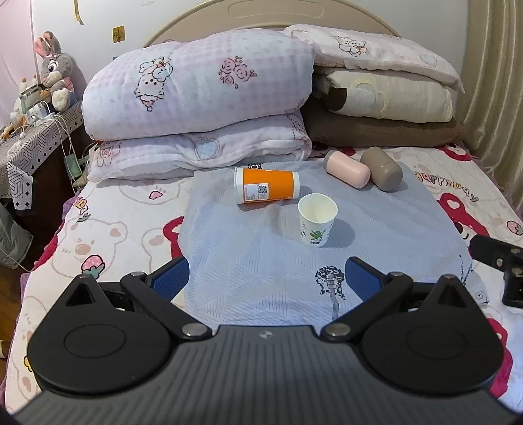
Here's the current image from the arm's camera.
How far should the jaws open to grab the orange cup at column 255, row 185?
6.2 cm

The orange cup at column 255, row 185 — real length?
13.1 cm

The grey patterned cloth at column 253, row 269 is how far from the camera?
39.9 cm

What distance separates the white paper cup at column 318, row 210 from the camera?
41.2 cm

